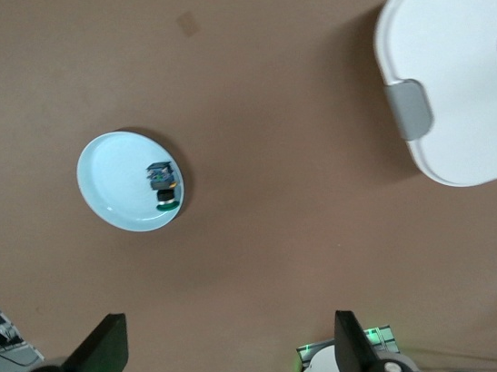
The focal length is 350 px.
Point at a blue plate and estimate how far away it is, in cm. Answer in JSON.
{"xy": [121, 186], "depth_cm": 61.8}
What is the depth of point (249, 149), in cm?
57.0
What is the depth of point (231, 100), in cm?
54.0
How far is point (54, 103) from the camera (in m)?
0.572
